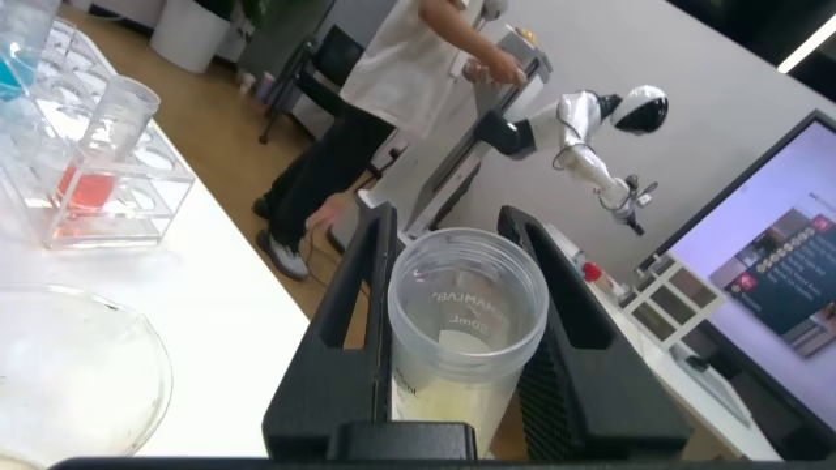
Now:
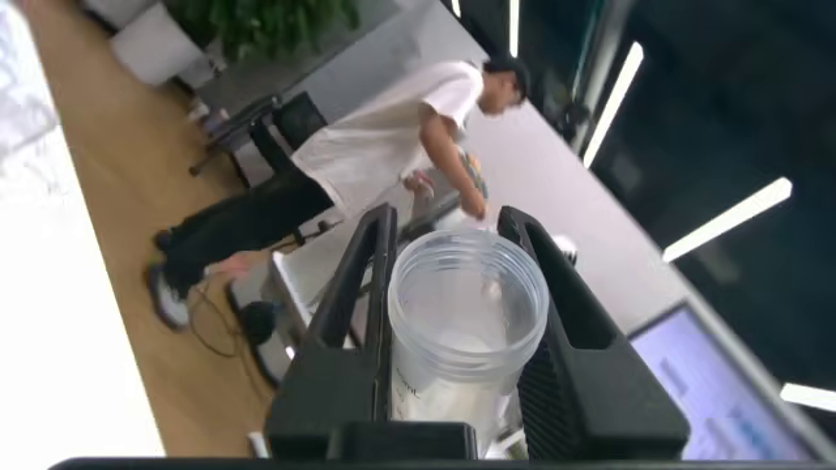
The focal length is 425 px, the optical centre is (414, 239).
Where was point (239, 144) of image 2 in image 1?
[293, 100]
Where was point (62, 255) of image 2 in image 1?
[198, 220]
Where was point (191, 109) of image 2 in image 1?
[240, 82]
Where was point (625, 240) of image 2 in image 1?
[724, 65]
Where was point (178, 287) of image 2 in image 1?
[289, 244]
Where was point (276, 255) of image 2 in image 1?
[361, 193]
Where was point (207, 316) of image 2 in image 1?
[320, 262]
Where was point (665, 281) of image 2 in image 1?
[785, 95]
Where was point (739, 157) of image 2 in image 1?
out of view
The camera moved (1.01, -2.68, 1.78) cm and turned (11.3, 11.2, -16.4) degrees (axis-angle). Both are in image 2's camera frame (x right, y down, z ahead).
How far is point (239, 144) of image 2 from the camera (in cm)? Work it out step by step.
In image 1: (293, 100)
Lens distortion: small
Corrected for the turn = (293, 100) rotated by (-11.3, -11.2, 16.4) degrees = (241, 141)
Parallax in y = 141 − 144 = -3 px, too small to triangulate
Depth by eye ≈ 314.1 cm
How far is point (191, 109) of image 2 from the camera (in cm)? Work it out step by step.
In image 1: (240, 82)
Lens distortion: small
Corrected for the turn = (240, 82) rotated by (-11.3, -11.2, 16.4) degrees = (193, 106)
Parallax in y = 106 − 109 = -3 px, too small to triangulate
Depth by eye ≈ 308.4 cm
